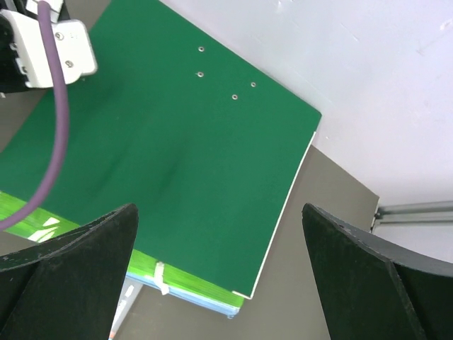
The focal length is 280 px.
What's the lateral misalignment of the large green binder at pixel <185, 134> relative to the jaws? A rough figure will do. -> The TCP must translate sideways to align with the large green binder at pixel <185, 134>, by 0.05 m to the left.
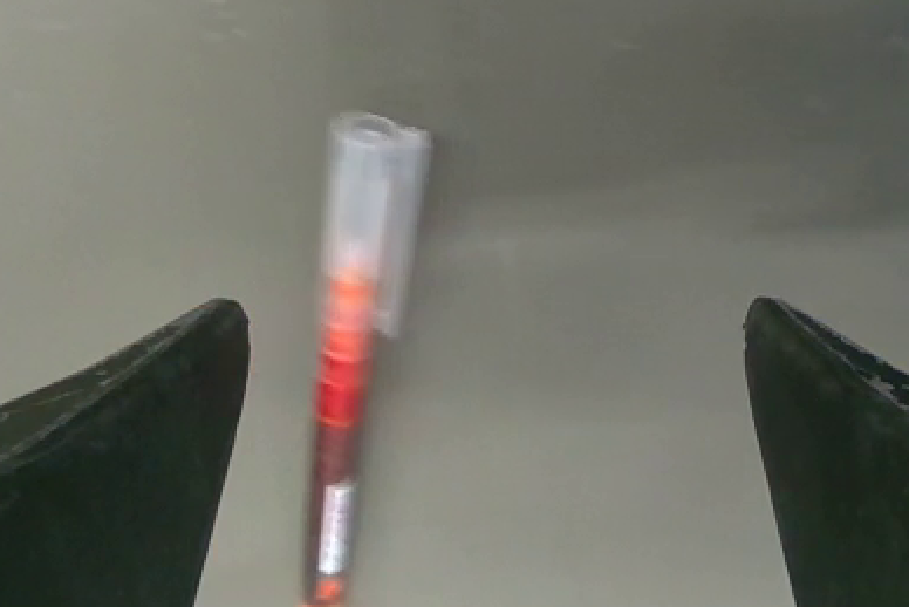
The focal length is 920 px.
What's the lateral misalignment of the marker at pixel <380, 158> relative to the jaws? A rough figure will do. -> The TCP must translate sideways to align with the marker at pixel <380, 158>, by 0.02 m to the left.
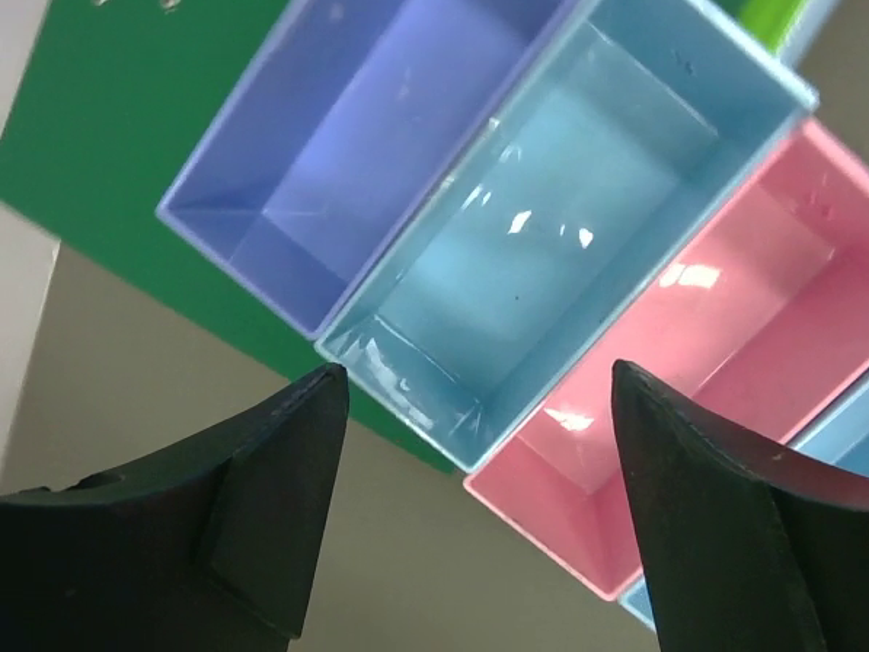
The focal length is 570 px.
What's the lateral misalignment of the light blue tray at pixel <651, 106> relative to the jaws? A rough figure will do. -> The TCP must translate sideways to align with the light blue tray at pixel <651, 106>, by 0.07 m to the right.
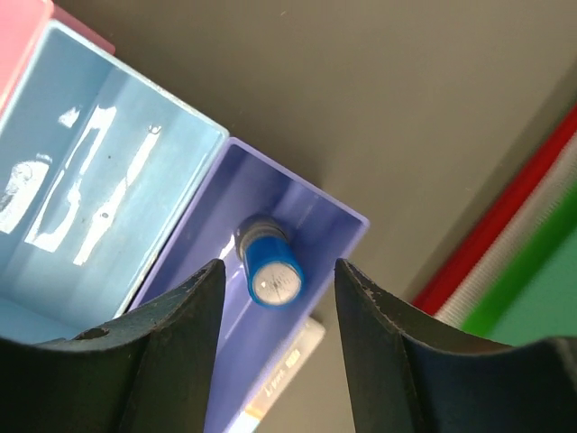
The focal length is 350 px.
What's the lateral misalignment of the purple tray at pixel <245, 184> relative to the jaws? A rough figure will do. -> The TCP must translate sideways to align with the purple tray at pixel <245, 184>, by 0.02 m to the left.
